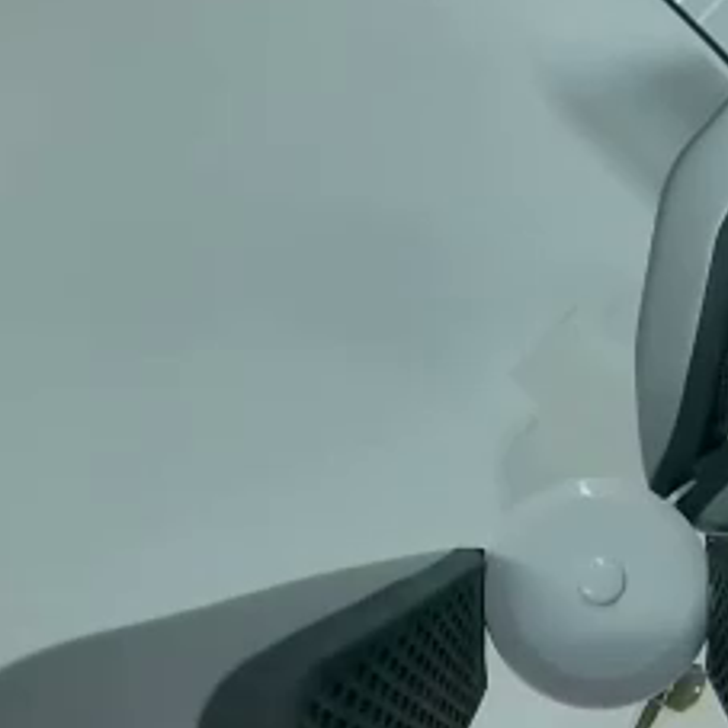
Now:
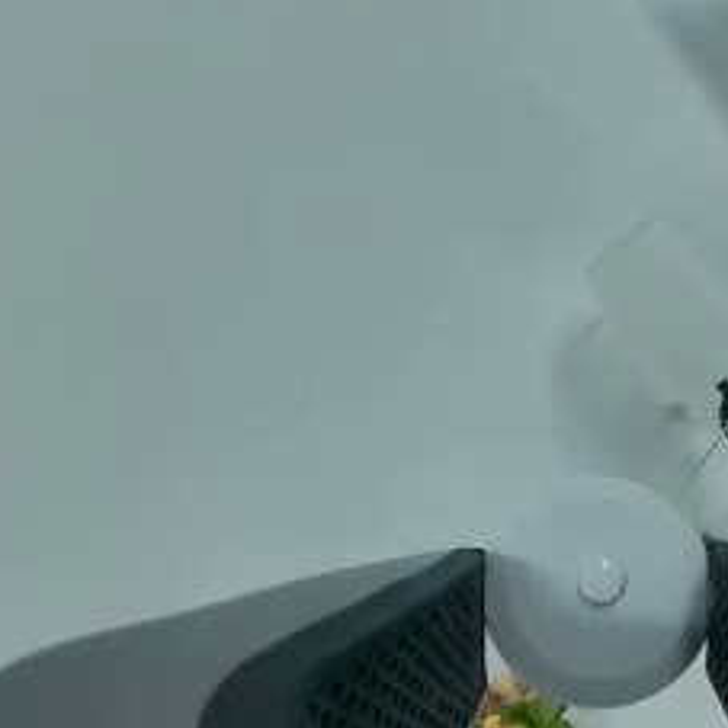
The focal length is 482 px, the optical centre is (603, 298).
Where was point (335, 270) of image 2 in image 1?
[252, 411]
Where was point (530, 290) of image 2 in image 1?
[458, 400]
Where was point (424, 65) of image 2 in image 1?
[325, 181]
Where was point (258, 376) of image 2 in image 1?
[187, 533]
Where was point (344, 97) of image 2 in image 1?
[245, 225]
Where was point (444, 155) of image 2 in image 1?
[353, 273]
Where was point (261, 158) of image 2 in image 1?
[164, 300]
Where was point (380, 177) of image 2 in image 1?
[288, 306]
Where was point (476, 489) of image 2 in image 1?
hidden
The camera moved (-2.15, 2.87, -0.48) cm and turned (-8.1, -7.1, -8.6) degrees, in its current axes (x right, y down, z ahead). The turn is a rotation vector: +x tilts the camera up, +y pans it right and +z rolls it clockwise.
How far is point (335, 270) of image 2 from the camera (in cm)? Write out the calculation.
In image 1: (252, 411)
Lens distortion: too large to triangulate
Depth by eye ≈ 45.4 cm
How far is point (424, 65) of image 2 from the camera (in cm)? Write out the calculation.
In image 1: (325, 181)
Lens distortion: too large to triangulate
Depth by eye ≈ 59.4 cm
